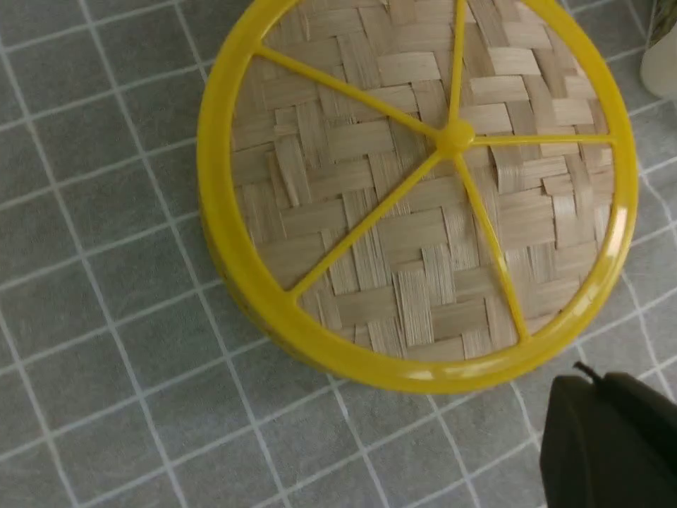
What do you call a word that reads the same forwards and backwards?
A palindrome
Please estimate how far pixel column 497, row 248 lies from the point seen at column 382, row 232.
about 0.055 m
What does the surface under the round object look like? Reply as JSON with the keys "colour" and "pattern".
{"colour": "grey", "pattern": "square grid with pale lines"}
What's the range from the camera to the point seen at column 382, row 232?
about 0.287 m
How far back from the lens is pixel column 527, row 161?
about 0.306 m
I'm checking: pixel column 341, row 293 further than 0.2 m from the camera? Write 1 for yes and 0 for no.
1
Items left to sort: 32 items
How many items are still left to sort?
32 items
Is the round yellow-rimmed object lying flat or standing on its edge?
It is lying flat.
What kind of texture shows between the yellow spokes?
A woven, basket-like texture
